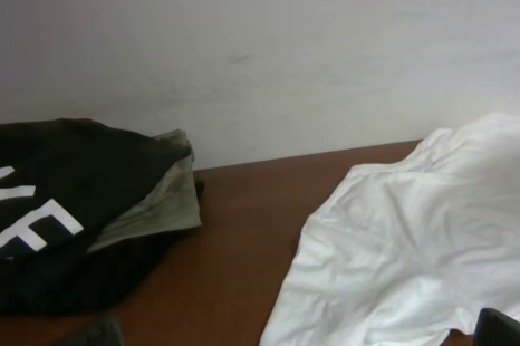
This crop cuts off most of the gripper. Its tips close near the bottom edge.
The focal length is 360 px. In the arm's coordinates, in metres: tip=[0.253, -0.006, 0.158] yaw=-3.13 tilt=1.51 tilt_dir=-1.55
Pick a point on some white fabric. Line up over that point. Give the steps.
White fabric: at (504, 223)
Where the gripper would land: below the image
Error right in the image ≈ 0.205 m
Error up in the image ≈ 0.268 m
Image right, in the arm's axes = (cos(yaw), sin(yaw)) = (cos(-3.13), sin(-3.13)) = (-1.000, -0.012)
Image up, in the arm's axes = (-sin(yaw), cos(yaw)) = (0.012, -1.000)
Move = error right * image right + error up * image up = 0.205 * (-1.000, -0.012) + 0.268 * (0.012, -1.000) = (-0.202, -0.270) m
New position = tip + move = (0.253, -0.006) + (-0.202, -0.270) = (0.051, -0.276) m
Distance to move = sqrt((-0.202)^2 + (-0.270)^2) = 0.337 m
Lined up to begin with (within 0.02 m)? 0.337 >= 0.02, so no
